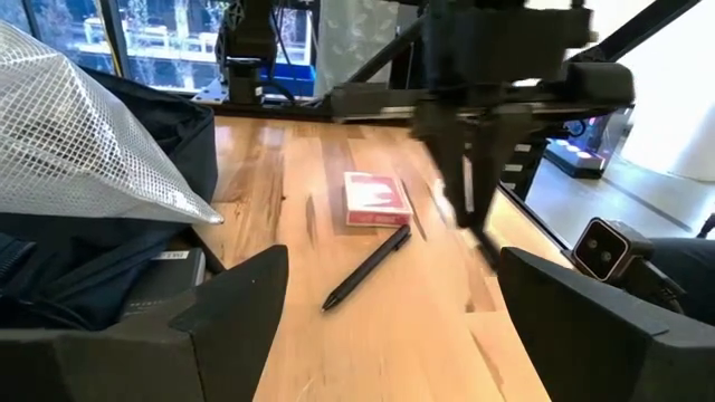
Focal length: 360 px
(1) Which side of the white tag located at (170, 255) is its near side to the gripper, right or left, as the camera sees it?
Solution: right
(2) Between the white tag located at (170, 255) and the image centre, which has the larger pixel x-coordinate, the object or the centre?
Solution: the centre
